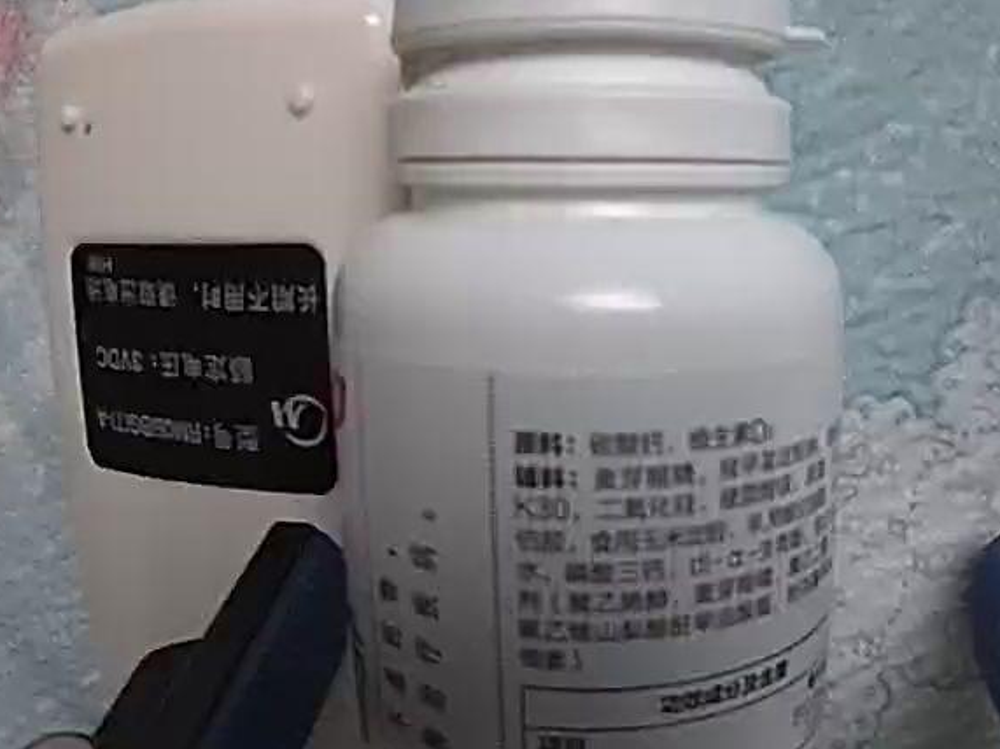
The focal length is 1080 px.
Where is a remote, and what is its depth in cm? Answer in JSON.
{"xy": [205, 284], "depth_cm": 11.9}
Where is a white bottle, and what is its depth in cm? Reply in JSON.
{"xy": [591, 476], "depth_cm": 9.5}
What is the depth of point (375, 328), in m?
0.101
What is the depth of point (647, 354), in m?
0.094
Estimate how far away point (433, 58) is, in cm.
10.4
